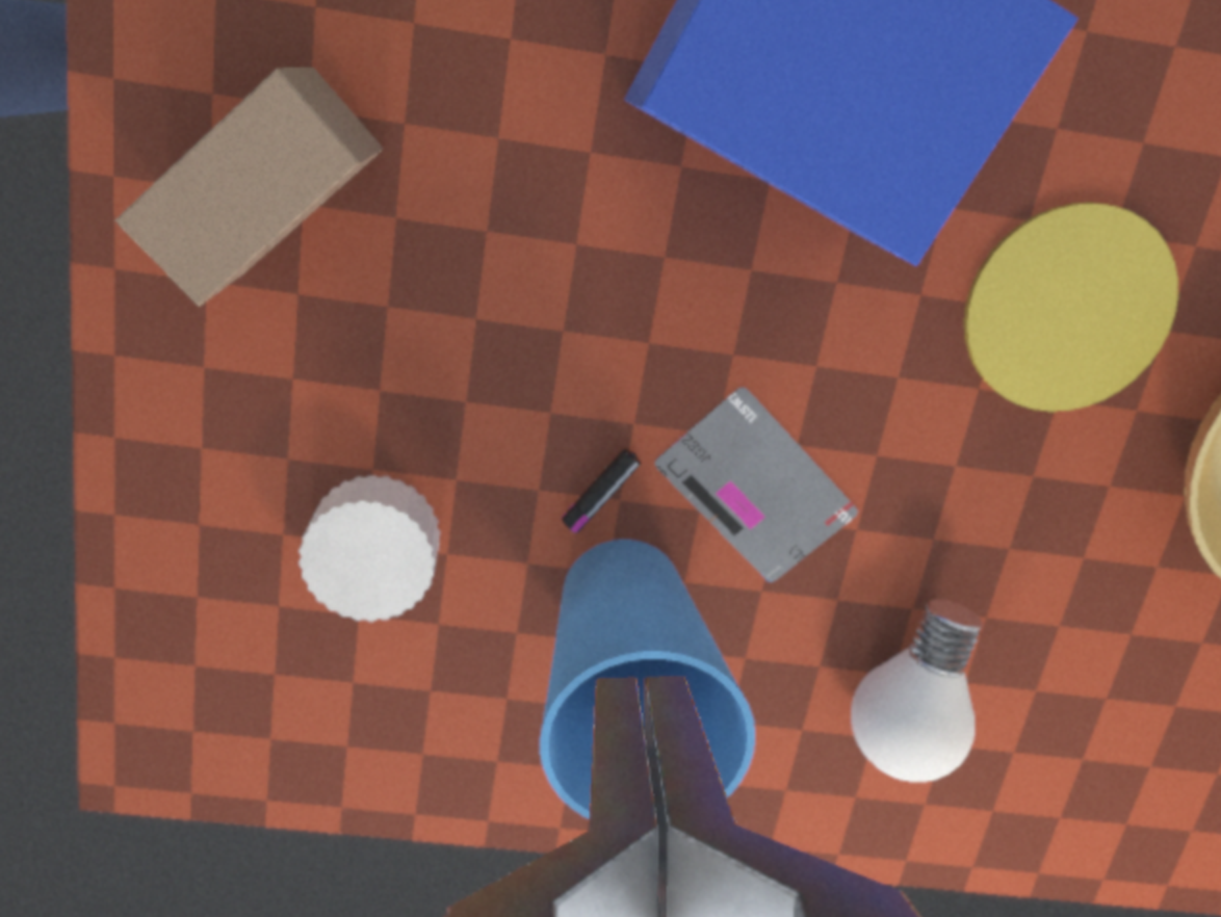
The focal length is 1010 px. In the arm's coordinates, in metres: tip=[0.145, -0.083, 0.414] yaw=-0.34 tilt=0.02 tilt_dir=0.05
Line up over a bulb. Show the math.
Bulb: pixel (921, 700)
Spot straight below the gripper: (564, 269)
Error right in the picture ≈ 0.156 m
Error up in the picture ≈ -0.191 m
Picture right, in the arm's axes = (cos(yaw), sin(yaw)) = (cos(-0.34), sin(-0.34)) = (0.943, -0.333)
Picture up, in the arm's axes = (-sin(yaw), cos(yaw)) = (0.333, 0.943)
Move = error right × picture right + error up × picture up = 0.156 × (0.943, -0.333) + (-0.191) × (0.333, 0.943) = (0.084, -0.232) m
New position = tip + move = (0.145, -0.083) + (0.084, -0.232) = (0.229, -0.315) m
Length of the move = √(0.084² + (-0.232)²) = 0.247 m
Lined up already (within 0.02 m)? 0.247 ≥ 0.02, so no
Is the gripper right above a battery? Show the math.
Battery: pixel (601, 490)
Spot straight below the gripper: (564, 269)
Error right in the picture ≈ 0.014 m
Error up in the picture ≈ -0.098 m
Picture right, in the arm's axes = (cos(yaw), sin(yaw)) = (cos(-0.34), sin(-0.34)) = (0.943, -0.333)
Picture up, in the arm's axes = (-sin(yaw), cos(yaw)) = (0.333, 0.943)
Move = error right × picture right + error up × picture up = 0.014 × (0.943, -0.333) + (-0.098) × (0.333, 0.943) = (-0.019, -0.097) m
New position = tip + move = (0.145, -0.083) + (-0.019, -0.097) = (0.126, -0.180) m
Length of the move = √((-0.019)² + (-0.097)²) = 0.099 m
Lined up (within 0.02 m)? 0.099 ≥ 0.02, so no
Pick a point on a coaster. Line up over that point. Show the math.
Coaster: pixel (1071, 307)
Spot straight below the gripper: (564, 269)
Error right in the picture ≈ 0.219 m
Error up in the picture ≈ -0.021 m
Picture right, in the arm's axes = (cos(yaw), sin(yaw)) = (cos(-0.34), sin(-0.34)) = (0.943, -0.333)
Picture up, in the arm's axes = (-sin(yaw), cos(yaw)) = (0.333, 0.943)
Move = error right × picture right + error up × picture up = 0.219 × (0.943, -0.333) + (-0.021) × (0.333, 0.943) = (0.200, -0.093) m
New position = tip + move = (0.145, -0.083) + (0.200, -0.093) = (0.345, -0.176) m
Length of the move = √(0.200² + (-0.093)²) = 0.221 m
Lined up already (within 0.02 m)? 0.221 ≥ 0.02, so no
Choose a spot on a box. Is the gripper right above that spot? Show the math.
Box: pixel (249, 182)
Spot straight below the gripper: (564, 269)
Error right in the picture ≈ -0.110 m
Error up in the picture ≈ 0.045 m
Picture right, in the arm's axes = (cos(yaw), sin(yaw)) = (cos(-0.34), sin(-0.34)) = (0.943, -0.333)
Picture up, in the arm's axes = (-sin(yaw), cos(yaw)) = (0.333, 0.943)
Move = error right × picture right + error up × picture up = -0.110 × (0.943, -0.333) + 0.045 × (0.333, 0.943) = (-0.089, 0.079) m
New position = tip + move = (0.145, -0.083) + (-0.089, 0.079) = (0.056, -0.004) m
Length of the move = √((-0.089)² + 0.079²) = 0.119 m
Lined up (within 0.02 m)? 0.119 ≥ 0.02, so no
